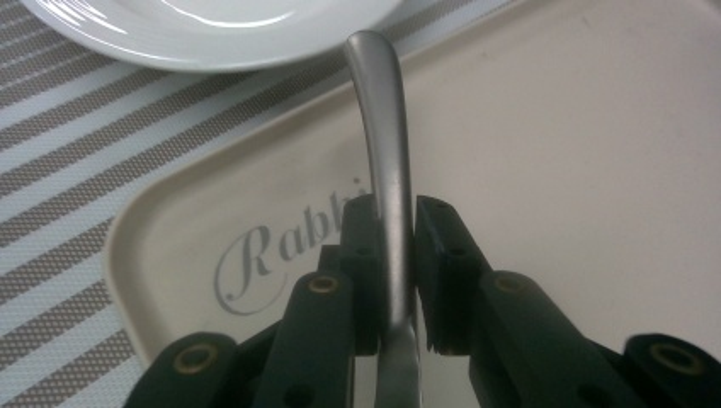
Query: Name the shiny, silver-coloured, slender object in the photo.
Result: metal utensil handle
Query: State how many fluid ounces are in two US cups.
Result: 16 fluid ounces
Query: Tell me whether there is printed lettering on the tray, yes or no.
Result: Yes
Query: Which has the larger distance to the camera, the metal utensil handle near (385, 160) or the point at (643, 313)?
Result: The point at (643, 313).
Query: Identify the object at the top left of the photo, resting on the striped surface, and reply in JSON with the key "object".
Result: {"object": "white plate"}
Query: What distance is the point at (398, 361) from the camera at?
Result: 3 inches.
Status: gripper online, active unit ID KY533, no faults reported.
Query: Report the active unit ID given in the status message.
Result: KY533
